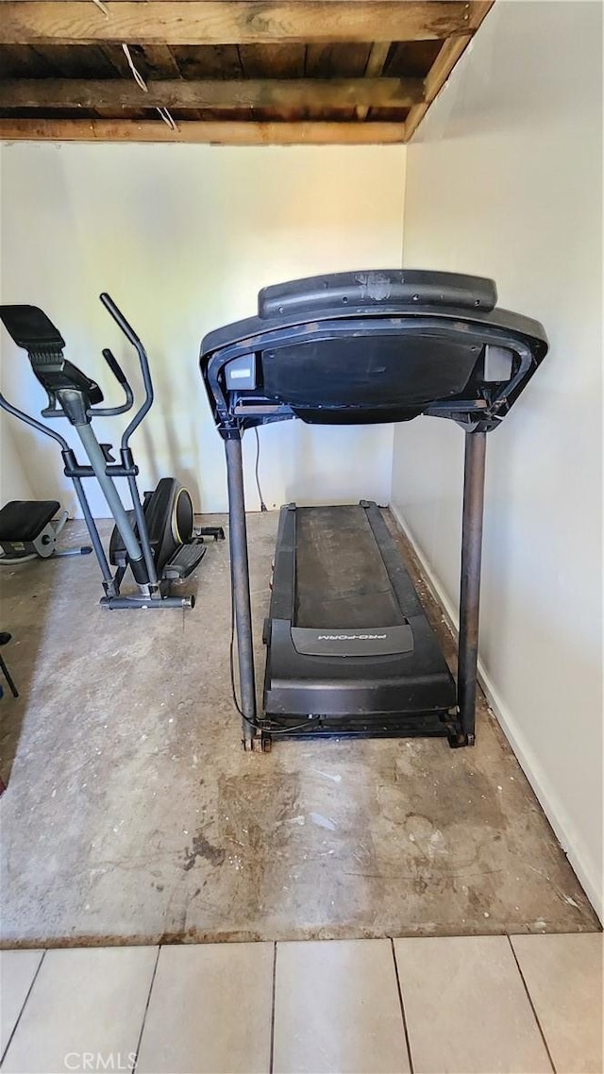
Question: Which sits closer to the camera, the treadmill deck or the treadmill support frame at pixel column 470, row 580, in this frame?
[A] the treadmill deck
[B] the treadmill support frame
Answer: [B]

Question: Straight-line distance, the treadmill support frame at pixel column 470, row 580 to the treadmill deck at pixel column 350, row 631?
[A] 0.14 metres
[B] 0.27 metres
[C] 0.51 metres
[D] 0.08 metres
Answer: [C]

